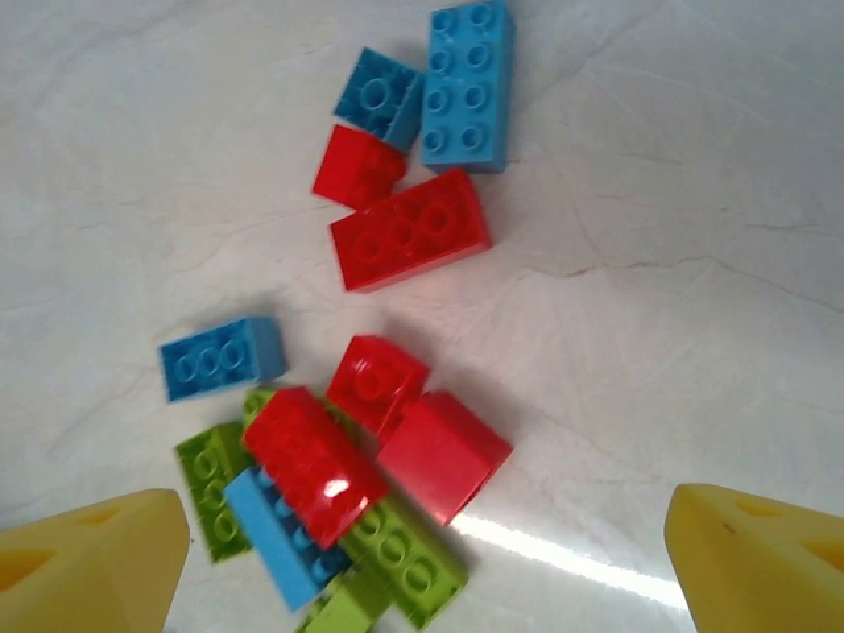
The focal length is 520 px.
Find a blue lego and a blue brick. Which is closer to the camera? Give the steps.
Blue lego: at (239, 352), depth ≈ 25.8 cm
Blue brick: at (472, 36), depth ≈ 20.6 cm
Depths: 20.6 < 25.8
Closer to the camera: blue brick
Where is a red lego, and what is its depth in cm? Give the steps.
Position in the image: (426, 227)
Endpoints: (338, 256), (480, 206)
Apparent size = sqrt((480 - 338)^2 + (256 - 206)^2) = 151 px
Physical size ≈ 6.5 cm
Distance = focal length * physical size / apparent size = 520 * 6.5 / 151 = 22.4 cm
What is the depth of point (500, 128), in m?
0.21
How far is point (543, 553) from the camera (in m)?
0.21
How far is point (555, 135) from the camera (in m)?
0.21
